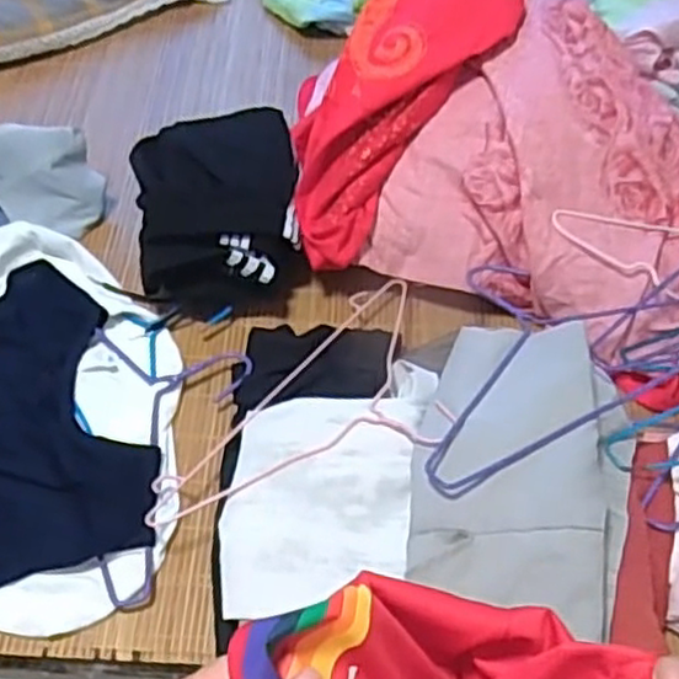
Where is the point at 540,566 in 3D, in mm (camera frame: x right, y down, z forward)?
(149, 169, 630)

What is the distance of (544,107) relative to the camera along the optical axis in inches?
34.64

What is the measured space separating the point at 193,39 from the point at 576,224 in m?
0.646

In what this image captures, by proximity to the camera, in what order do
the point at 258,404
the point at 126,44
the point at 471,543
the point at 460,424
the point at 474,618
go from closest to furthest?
the point at 474,618
the point at 471,543
the point at 460,424
the point at 258,404
the point at 126,44

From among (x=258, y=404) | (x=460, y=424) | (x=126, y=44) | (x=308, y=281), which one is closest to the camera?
(x=460, y=424)

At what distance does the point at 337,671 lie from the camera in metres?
0.398

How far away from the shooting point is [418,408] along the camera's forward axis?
29.75 inches

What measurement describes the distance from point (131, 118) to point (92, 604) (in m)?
0.659

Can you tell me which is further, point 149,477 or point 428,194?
point 428,194

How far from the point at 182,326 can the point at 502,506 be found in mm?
405

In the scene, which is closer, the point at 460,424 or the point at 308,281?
the point at 460,424

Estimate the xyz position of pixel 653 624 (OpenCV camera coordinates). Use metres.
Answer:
(0.243, 0.221, 0.657)

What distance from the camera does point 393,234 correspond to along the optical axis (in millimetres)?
906

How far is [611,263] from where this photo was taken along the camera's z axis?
870 mm

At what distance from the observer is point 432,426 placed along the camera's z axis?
742 millimetres

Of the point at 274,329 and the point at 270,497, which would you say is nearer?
the point at 270,497

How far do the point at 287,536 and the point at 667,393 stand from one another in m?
0.412

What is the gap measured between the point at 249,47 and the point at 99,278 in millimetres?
464

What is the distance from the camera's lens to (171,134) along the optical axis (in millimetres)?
932

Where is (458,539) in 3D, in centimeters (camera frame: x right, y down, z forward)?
(9.0, 15.3, 64.6)

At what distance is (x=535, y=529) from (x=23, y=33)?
94.9 cm

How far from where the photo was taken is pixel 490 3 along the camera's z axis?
0.916m

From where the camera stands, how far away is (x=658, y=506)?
29.16 inches
